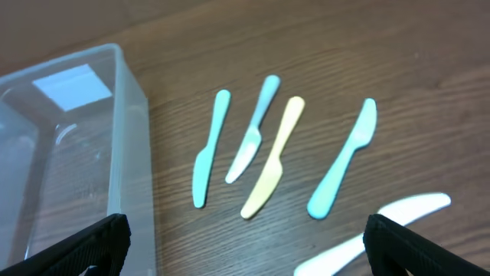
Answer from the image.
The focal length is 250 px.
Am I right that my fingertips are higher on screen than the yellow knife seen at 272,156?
no
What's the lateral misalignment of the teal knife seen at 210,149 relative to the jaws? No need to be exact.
4 cm left
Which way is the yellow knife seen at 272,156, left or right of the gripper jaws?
right
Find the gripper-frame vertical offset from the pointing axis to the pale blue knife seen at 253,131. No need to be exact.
6 cm down
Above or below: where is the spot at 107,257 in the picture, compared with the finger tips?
below
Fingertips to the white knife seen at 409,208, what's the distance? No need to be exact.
23 cm
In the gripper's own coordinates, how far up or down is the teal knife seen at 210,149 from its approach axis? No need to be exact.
8 cm down
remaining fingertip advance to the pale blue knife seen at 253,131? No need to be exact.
23 cm
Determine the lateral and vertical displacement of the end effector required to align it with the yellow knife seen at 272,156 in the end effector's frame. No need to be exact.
4 cm right, 8 cm down
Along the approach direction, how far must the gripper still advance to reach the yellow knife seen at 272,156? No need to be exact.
20 cm
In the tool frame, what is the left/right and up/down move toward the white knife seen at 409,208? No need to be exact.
17 cm right, 10 cm down
